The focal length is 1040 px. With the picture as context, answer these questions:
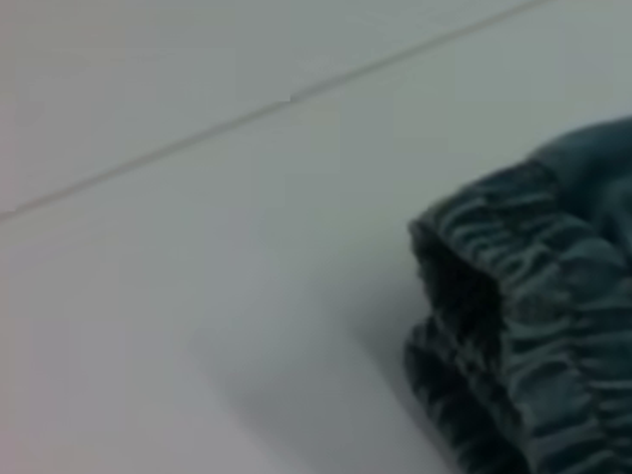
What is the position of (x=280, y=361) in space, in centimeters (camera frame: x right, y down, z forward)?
(-1.0, 3.5, 29.6)

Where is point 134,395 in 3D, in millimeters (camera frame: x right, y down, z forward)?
(-50, 44, 292)

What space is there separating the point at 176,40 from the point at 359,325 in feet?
0.569

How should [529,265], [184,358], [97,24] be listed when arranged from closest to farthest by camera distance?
[529,265] < [184,358] < [97,24]

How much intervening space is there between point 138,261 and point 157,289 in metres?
0.014

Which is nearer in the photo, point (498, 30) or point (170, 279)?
point (170, 279)

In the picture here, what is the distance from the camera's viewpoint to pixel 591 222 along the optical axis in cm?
26.5

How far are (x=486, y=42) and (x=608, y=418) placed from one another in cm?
20.2

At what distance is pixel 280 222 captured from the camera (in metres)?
0.338

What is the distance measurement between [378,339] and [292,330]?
2.5 cm

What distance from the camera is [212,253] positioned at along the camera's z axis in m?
0.331

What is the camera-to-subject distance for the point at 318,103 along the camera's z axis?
38.4cm

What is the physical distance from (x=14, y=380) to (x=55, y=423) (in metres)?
0.022

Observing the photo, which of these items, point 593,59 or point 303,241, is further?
point 593,59

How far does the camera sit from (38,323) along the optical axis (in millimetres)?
314

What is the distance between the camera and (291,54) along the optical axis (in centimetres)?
41.0

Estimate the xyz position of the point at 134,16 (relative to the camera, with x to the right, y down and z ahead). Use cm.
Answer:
(-7.6, -9.3, 43.9)

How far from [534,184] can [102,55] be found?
0.712ft

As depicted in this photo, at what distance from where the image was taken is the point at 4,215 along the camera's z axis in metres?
0.351

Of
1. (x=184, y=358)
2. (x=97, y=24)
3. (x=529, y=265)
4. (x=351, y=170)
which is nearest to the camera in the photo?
(x=529, y=265)

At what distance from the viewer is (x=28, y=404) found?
0.293 metres

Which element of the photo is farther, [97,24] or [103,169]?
[97,24]

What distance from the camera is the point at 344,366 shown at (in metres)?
0.293
